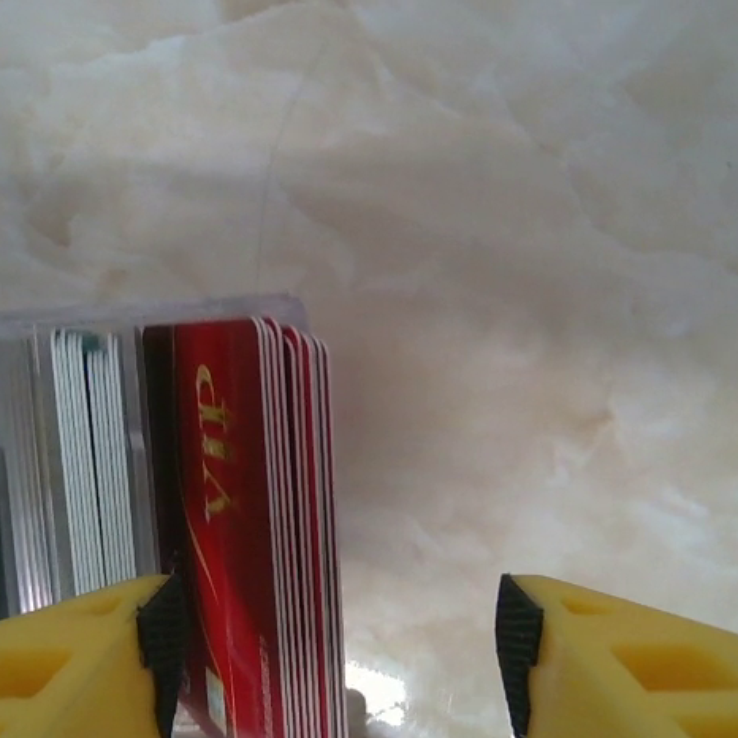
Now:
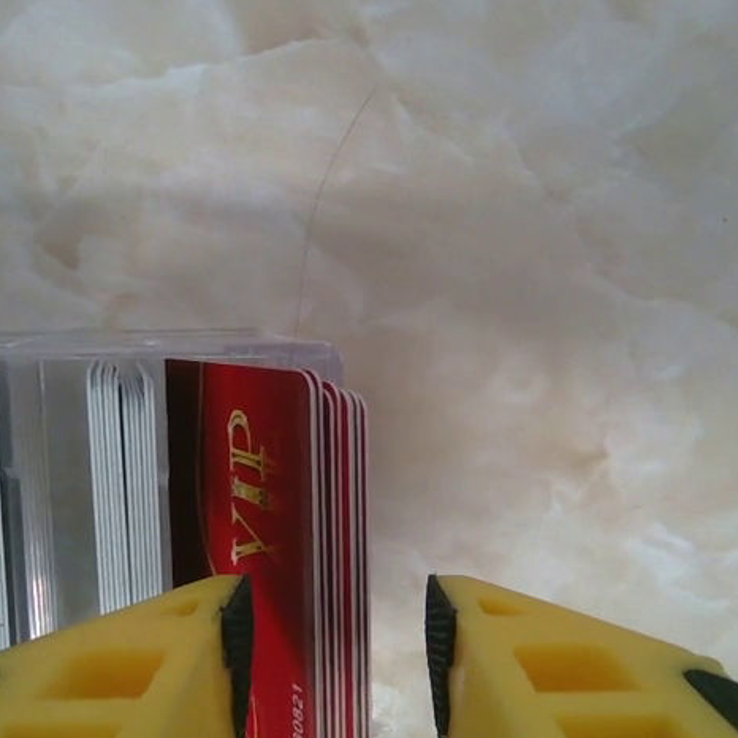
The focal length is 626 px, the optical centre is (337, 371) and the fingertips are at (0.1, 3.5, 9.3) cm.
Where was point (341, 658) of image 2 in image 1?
[310, 621]
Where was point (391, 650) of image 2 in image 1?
[396, 622]
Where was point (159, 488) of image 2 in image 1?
[128, 449]
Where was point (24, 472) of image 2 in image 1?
[7, 440]
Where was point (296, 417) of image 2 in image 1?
[252, 365]
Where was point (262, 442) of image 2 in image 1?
[223, 395]
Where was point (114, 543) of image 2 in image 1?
[85, 507]
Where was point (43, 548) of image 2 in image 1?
[30, 516]
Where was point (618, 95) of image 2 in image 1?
[610, 40]
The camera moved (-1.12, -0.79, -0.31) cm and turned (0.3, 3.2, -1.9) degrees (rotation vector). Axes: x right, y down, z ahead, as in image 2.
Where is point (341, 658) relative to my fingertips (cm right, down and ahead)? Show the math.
Same point in image 1: (310, 621)
Lens distortion: small
Corrected for the turn = (310, 621) rotated by (-0.3, -3.2, 1.9) degrees = (266, 624)
Shift in x = 266 - 341 = -75 px
Pixels from centre = 266 - 337 = -71 px
Depth = (focal length * move right - pixels from centre * move ahead) / shift = (626 * (-1.12) - (-71) * (-0.31)) / (-75) = (-701.12 - 22.01) / (-75) = -723.13 / (-75) = 9.6 cm
Right of the camera = (x - centre x) * depth / focal length = (341 - 337) * 9.6 / 626 = 0.1 cm
Down from the camera = (y - centre y) * depth / focal length = (658 - 371) * 9.6 / 626 = 4.4 cm
Offset = (right, down, depth) - fingertips = (0.1, 4.4, 9.6) - (0.1, 3.5, 9.3) = (0.0, 0.9, 0.3) cm
Would closing now pinch that exact spot? yes
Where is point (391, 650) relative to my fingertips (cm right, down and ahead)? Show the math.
Same point in image 1: (396, 622)
Lens distortion: small
Corrected for the turn = (396, 622) rotated by (-0.3, -3.2, 1.9) degrees = (353, 626)
Shift in x = 353 - 391 = -38 px
Pixels from centre = 353 - 337 = 16 px
Depth = (focal length * move right - pixels from centre * move ahead) / shift = (626 * (-1.12) - 16 * (-0.31)) / (-38) = (-701.12 - (-4.96)) / (-38) = -696.16 / (-38) = 18.3 cm
Right of the camera = (x - centre x) * depth / focal length = (391 - 337) * 18.3 / 626 = 1.6 cm
Down from the camera = (y - centre y) * depth / focal length = (650 - 371) * 18.3 / 626 = 8.2 cm
Offset = (right, down, depth) - fingertips = (1.6, 8.2, 18.3) - (0.1, 3.5, 9.3) = (1.5, 4.7, 9.0) cm
Would closing now pinch that exact spot? no
